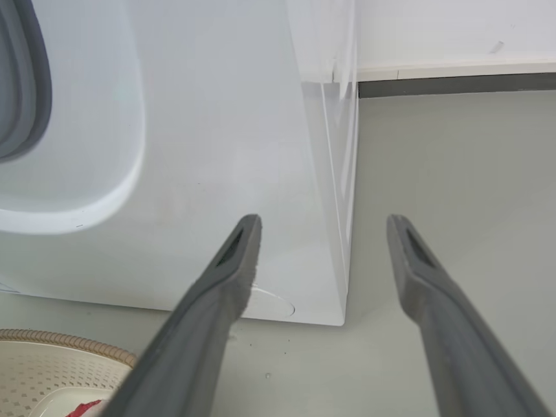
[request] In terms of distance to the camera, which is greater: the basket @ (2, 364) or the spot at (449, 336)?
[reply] The farther one is the basket @ (2, 364).
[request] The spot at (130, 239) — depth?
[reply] 32.0 cm.
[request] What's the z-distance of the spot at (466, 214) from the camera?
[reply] It's roughly 51.0 cm from the lens.
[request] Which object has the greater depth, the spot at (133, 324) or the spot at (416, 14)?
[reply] The spot at (416, 14) is the farther one.
